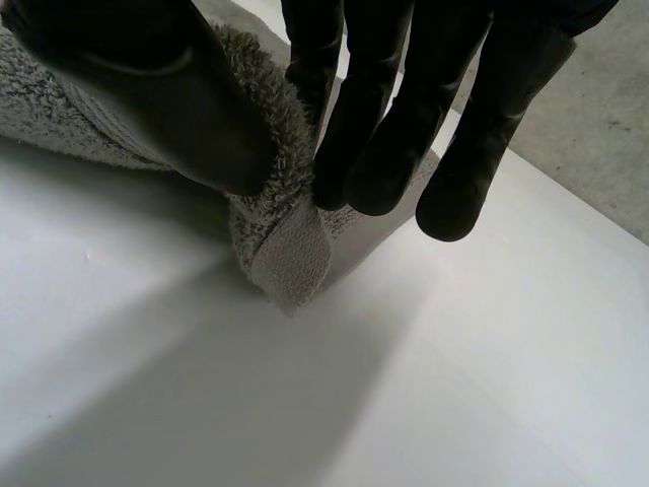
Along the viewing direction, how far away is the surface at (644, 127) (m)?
0.531m

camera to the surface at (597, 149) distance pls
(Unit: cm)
56.2cm

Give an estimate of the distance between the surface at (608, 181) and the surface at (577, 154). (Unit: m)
0.056m

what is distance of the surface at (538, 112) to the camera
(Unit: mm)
583mm

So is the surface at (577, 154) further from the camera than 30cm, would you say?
yep

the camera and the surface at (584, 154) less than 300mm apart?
nope

